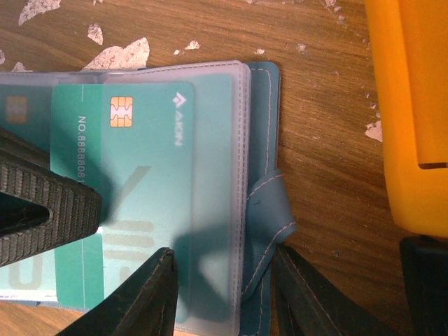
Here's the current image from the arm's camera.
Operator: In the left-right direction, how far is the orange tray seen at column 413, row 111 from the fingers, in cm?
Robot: Right: 4.3 cm.
